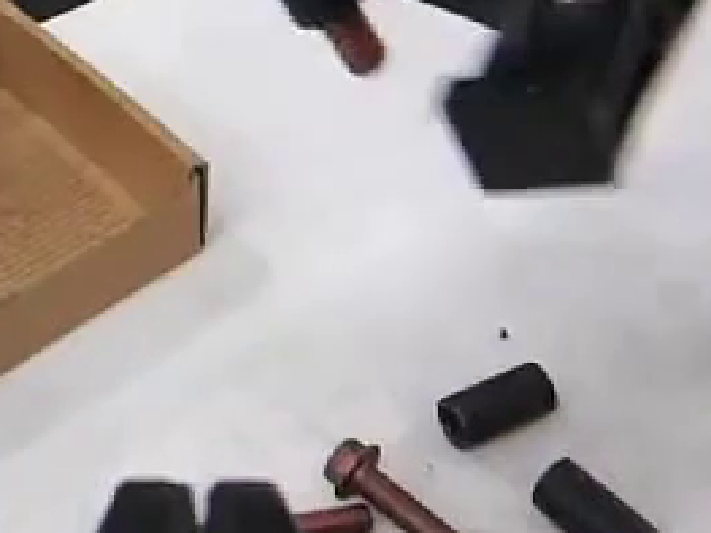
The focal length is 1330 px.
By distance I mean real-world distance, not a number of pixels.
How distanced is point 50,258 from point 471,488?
0.569 ft

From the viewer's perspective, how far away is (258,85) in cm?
55.5

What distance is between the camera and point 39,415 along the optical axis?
43.3 cm

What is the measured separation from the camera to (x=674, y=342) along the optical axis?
0.463m

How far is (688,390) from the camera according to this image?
1.474ft

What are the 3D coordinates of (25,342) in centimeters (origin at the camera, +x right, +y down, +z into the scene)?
(-11.1, 2.6, 44.2)

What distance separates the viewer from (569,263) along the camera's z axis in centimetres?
48.8

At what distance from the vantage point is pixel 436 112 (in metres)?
0.544

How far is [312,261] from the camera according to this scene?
485mm

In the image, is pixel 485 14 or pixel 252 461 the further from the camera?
pixel 252 461

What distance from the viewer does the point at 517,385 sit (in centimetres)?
42.8

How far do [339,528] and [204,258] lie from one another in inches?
5.01

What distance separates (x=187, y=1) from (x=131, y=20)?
0.028 meters

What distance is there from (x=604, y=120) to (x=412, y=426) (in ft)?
0.817

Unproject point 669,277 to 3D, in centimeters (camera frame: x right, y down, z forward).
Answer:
(10.8, 0.3, 48.4)

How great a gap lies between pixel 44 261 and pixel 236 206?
0.249 feet

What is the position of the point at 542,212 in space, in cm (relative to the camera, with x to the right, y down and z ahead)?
(6.8, -2.0, 50.5)

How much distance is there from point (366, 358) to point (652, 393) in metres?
0.092

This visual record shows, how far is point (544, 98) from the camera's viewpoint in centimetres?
19.5
